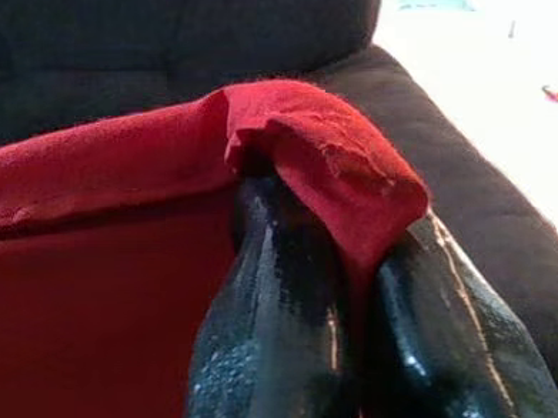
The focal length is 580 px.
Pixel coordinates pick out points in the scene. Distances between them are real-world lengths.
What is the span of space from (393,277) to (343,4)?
32.90 inches

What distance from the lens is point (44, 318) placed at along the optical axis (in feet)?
0.344

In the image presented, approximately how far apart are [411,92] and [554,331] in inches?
15.96

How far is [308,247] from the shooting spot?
0.064m

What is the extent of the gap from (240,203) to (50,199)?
0.039 m

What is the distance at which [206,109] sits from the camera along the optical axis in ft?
0.311

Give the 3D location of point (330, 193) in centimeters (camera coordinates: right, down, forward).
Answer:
(0.6, -0.2, 6.8)

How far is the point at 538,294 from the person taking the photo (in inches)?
17.26

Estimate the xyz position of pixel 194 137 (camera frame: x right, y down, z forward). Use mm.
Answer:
(-14, -12, 96)

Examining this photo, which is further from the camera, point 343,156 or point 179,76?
point 179,76

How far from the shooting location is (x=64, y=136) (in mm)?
102

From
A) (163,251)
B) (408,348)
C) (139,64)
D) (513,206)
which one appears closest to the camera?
(408,348)

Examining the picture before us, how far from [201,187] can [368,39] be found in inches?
33.16

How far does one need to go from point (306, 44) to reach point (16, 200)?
30.50 inches

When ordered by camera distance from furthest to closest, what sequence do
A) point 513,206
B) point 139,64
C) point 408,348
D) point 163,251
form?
point 139,64 > point 513,206 > point 163,251 > point 408,348

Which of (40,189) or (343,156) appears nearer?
(343,156)

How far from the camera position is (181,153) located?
0.097 meters

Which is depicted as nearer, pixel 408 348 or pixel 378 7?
pixel 408 348

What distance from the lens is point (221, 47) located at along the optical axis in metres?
0.822

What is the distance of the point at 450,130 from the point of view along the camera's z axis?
657 millimetres

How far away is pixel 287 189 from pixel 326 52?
80.8 cm

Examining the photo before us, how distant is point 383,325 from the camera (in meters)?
0.062

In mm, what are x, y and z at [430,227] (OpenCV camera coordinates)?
(18, 2, 69)
